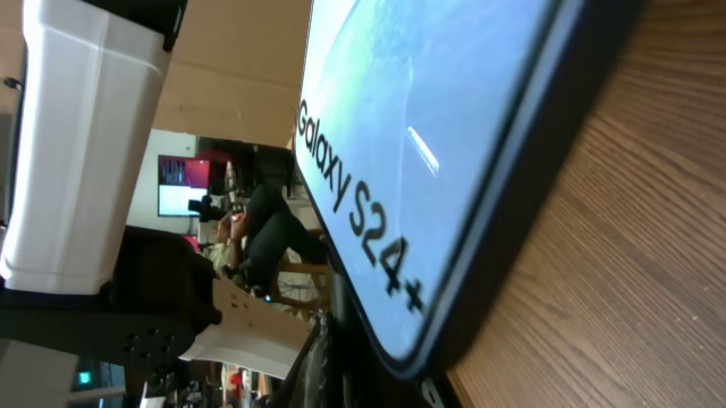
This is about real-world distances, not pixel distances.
[request] need distance the spot at pixel x=624, y=60 to the spot at pixel x=175, y=245
A rough figure will do.
[reply] 414 millimeters
[request] Could you work out the distance between the spot at pixel x=104, y=173 and the spot at pixel x=707, y=211? A rough figure will do.
[reply] 390 millimeters
[request] How far is the spot at pixel x=596, y=167 away from the spot at pixel x=191, y=249? A rough figure will do.
[reply] 368 millimeters
